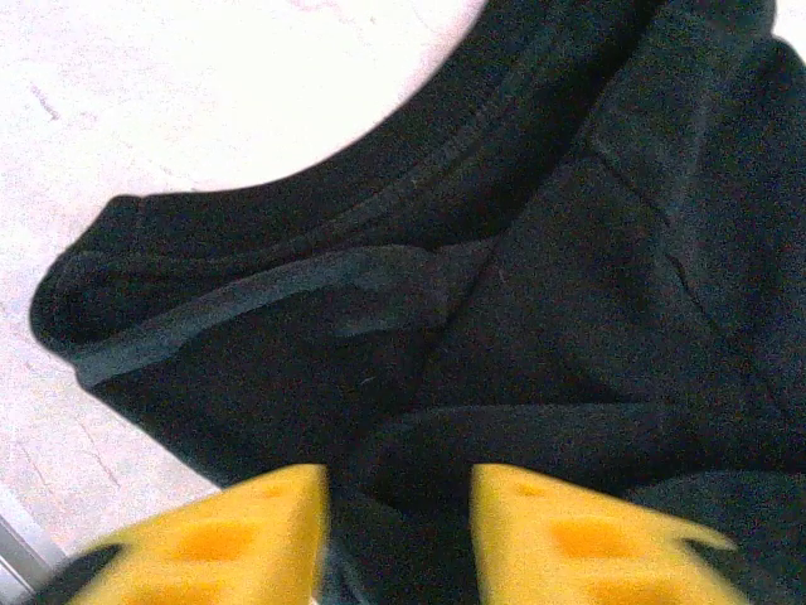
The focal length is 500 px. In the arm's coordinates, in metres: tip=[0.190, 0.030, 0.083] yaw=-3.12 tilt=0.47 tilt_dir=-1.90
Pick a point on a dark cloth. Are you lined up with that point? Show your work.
Dark cloth: at (542, 276)
Spot straight below the gripper: (364, 416)
Gap right in the picture ≈ 0.056 m
Gap up in the picture ≈ 0.043 m
Picture right, in the arm's axes = (cos(yaw), sin(yaw)) = (cos(-3.12), sin(-3.12)) = (-1.000, -0.022)
Picture up, in the arm's axes = (-sin(yaw), cos(yaw)) = (0.022, -1.000)
Move = gap right × picture right + gap up × picture up = 0.056 × (-1.000, -0.022) + 0.043 × (0.022, -1.000) = (-0.055, -0.044) m
Goal = tip + move = (0.190, 0.030) + (-0.055, -0.044) = (0.135, -0.014) m
Length of the move = √((-0.055)² + (-0.044)²) = 0.070 m
Lined up (within 0.02 m)? 0.070 ≥ 0.02, so no
